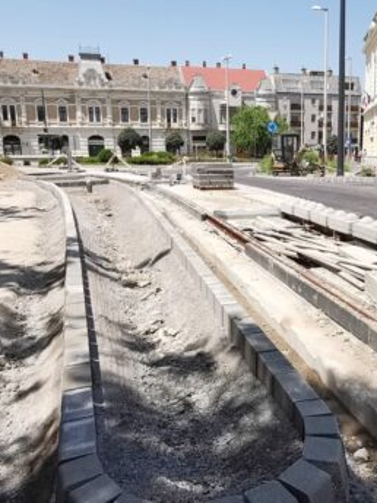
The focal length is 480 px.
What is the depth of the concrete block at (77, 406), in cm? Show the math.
Endpoints: (77, 388), (77, 419)
Real size: about 19.4 cm
Size in the image = 419 - 388 = 31 px
Depth = focal length * real size / size in the image = 480 * 19.4 / 31 = 300.4 cm
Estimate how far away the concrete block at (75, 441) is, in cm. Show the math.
Endpoints: (75, 420), (75, 457)
Real size: about 20.6 cm
Size in the image = 457 - 420 = 37 px
Depth = focal length * real size / size in the image = 480 * 20.6 / 37 = 267.2 cm
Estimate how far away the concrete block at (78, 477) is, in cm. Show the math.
Endpoints: (58, 484), (100, 460)
Real size: about 23.6 cm
Size in the image = sqrt((100 - 58)^2 + (484 - 460)^2) = 48 px
Depth = focal length * real size / size in the image = 480 * 23.6 / 48 = 236.0 cm
